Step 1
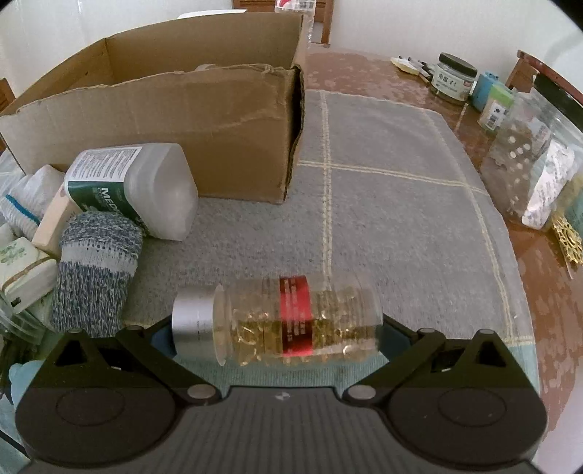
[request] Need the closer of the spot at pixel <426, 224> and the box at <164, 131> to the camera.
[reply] The box at <164, 131>.
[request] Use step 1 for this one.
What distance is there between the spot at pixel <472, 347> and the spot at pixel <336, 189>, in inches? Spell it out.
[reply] Six inches.
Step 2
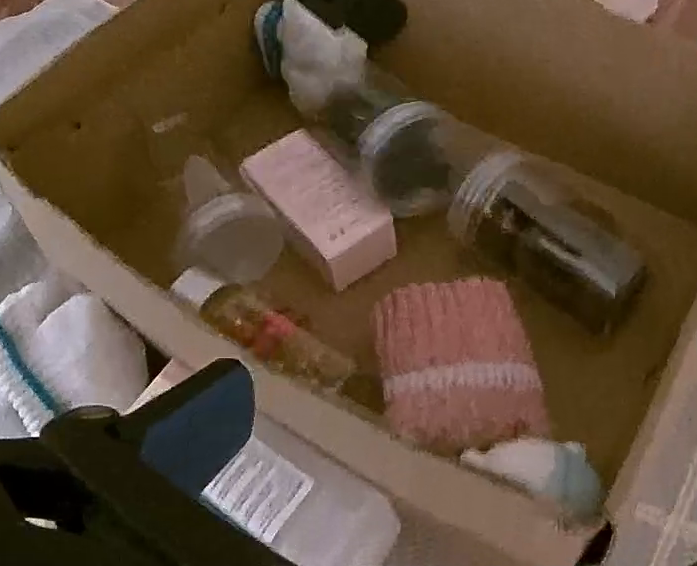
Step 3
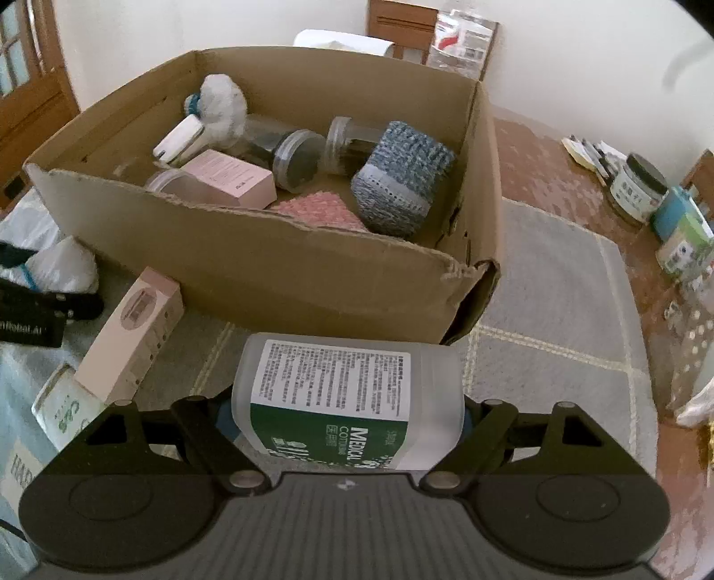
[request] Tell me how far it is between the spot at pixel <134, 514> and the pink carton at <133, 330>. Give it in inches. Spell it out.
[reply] Five inches.
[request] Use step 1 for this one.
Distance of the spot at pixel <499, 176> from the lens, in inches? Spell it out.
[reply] Eight inches.
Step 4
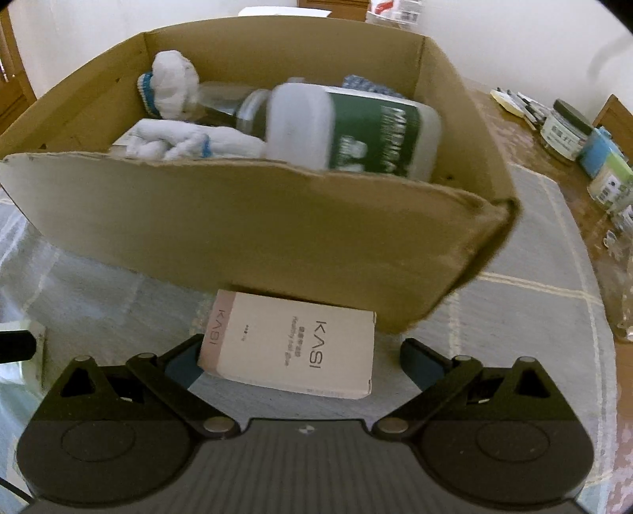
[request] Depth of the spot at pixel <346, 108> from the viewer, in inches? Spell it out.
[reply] Four inches.
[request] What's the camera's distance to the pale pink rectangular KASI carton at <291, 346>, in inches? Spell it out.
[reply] Five inches.
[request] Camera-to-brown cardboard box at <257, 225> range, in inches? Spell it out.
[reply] Four inches.
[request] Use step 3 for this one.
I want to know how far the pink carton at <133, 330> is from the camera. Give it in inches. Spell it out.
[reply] Six inches.
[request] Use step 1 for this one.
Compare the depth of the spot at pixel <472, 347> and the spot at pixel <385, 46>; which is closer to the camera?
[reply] The spot at pixel <472, 347>.
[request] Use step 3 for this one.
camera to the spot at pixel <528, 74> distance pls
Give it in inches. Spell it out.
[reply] Twenty-nine inches.
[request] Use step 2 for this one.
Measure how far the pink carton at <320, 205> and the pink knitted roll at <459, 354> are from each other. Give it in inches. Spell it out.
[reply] Four inches.
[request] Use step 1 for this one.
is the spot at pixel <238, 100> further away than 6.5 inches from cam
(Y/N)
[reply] N.
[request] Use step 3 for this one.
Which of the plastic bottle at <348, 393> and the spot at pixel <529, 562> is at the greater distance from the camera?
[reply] The plastic bottle at <348, 393>.
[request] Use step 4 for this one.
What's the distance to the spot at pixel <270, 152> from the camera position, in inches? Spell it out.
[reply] Five inches.
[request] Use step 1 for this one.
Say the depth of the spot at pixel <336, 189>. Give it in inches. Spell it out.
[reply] Eight inches.
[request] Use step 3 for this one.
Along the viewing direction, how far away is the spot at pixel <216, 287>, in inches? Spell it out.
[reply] Six inches.
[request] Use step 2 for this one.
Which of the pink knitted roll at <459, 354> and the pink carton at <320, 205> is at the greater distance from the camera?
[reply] The pink carton.
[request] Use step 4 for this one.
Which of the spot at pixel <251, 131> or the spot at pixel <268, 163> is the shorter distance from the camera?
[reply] The spot at pixel <268, 163>.
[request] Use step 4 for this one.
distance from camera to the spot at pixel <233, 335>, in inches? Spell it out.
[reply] Five inches.
